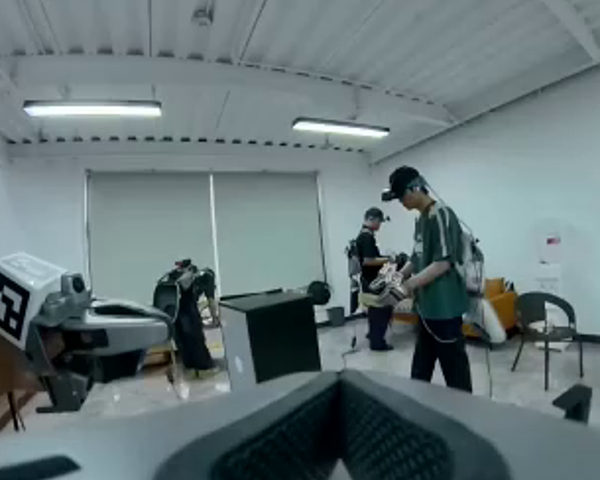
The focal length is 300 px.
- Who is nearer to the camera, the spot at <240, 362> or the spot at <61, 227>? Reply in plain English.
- The spot at <240, 362> is closer.
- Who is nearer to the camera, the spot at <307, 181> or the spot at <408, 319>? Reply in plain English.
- The spot at <408, 319> is closer.
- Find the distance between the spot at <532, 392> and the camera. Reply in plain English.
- 1.67 metres from the camera.
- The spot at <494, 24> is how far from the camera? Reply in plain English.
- I'd say 1.67 metres.
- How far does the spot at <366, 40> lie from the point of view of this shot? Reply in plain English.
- Approximately 2.01 metres.
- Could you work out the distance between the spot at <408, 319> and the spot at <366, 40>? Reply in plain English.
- I get 3.29 metres.
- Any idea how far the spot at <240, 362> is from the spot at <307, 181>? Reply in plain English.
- It's about 3.81 metres.
